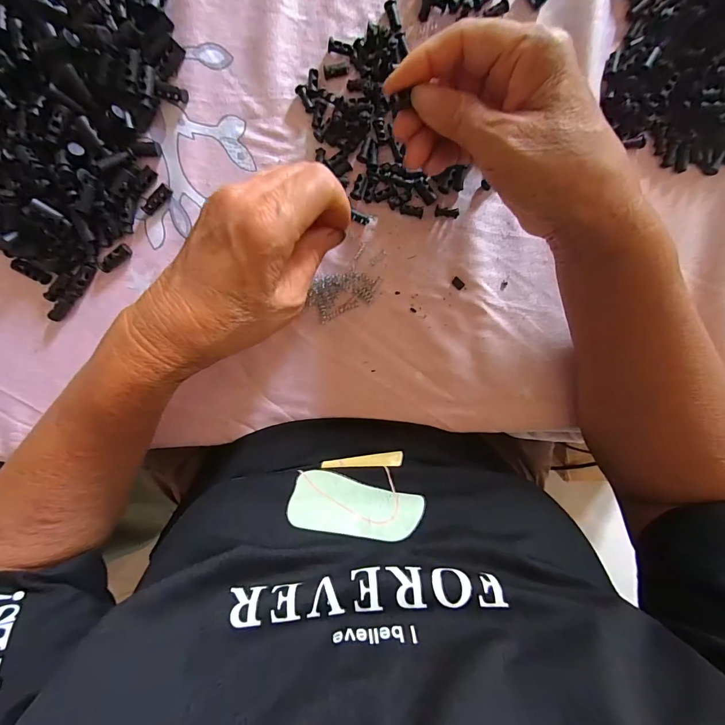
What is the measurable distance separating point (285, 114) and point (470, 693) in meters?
0.336

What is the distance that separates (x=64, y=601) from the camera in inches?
8.44

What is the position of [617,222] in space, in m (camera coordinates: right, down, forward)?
(0.128, -0.070, 0.189)

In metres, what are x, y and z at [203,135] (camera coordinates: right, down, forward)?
(-0.113, -0.160, 0.266)

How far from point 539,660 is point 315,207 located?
23.1 cm

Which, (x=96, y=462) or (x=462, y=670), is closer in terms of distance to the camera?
(x=462, y=670)

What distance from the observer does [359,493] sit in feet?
0.752

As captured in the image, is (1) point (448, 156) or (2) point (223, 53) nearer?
(1) point (448, 156)

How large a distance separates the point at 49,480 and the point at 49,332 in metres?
0.130

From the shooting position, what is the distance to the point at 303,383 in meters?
0.290

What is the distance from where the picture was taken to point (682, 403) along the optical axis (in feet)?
0.727

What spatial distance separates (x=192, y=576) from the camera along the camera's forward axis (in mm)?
181

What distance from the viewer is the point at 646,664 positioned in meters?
0.165

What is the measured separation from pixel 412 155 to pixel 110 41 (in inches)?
7.98

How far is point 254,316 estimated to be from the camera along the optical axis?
20.2 cm

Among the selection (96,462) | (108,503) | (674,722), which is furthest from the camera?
(108,503)

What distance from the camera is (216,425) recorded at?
11.57 inches

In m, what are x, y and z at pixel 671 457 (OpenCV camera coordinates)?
(0.193, 0.059, 0.235)

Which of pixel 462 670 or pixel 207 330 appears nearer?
pixel 462 670

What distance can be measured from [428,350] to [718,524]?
19.8cm

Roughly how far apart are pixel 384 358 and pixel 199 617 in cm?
18.9

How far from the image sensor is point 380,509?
0.220m

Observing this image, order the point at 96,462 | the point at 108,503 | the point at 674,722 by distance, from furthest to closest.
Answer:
the point at 108,503 → the point at 96,462 → the point at 674,722
